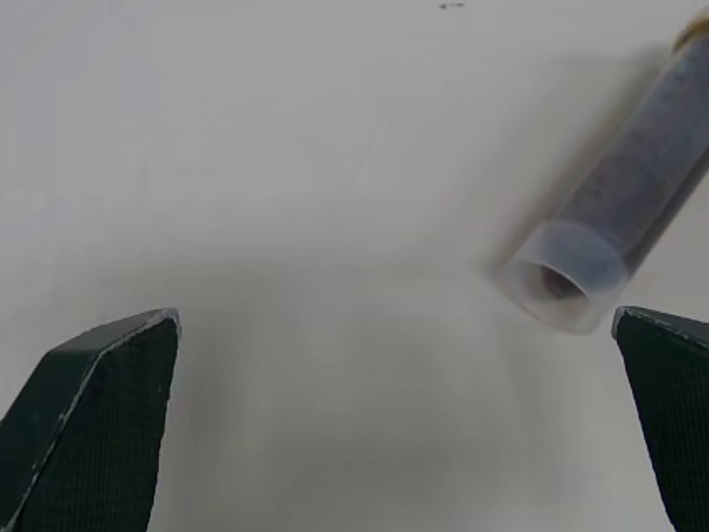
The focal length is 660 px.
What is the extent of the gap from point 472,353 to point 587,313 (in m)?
0.03

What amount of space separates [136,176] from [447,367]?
120 mm

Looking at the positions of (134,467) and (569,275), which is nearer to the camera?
(134,467)

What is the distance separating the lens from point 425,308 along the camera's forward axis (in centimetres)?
17.6

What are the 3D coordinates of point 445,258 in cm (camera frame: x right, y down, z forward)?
(2.5, -0.2, 18.6)

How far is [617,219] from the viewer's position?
166mm

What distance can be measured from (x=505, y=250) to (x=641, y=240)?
35mm

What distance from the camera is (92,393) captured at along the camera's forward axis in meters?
0.07

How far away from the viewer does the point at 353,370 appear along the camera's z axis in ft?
0.54

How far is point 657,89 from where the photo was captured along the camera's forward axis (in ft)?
0.63

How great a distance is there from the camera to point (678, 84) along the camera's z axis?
190 mm

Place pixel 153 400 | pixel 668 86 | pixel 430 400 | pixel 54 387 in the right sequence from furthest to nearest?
pixel 668 86, pixel 430 400, pixel 153 400, pixel 54 387

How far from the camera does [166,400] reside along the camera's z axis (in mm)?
95

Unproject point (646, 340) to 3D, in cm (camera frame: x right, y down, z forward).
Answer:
(4.1, 1.0, 9.3)

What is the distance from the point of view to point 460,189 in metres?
0.20

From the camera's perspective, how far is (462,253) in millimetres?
187

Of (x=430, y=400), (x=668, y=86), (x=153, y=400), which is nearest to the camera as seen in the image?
(x=153, y=400)

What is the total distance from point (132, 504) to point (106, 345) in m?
0.02

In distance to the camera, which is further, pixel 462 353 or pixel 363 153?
pixel 363 153

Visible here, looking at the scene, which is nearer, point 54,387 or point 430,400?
point 54,387

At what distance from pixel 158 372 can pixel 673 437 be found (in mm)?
70

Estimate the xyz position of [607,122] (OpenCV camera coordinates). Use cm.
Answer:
(8.0, -4.5, 21.2)

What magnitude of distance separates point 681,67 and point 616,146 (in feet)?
0.13
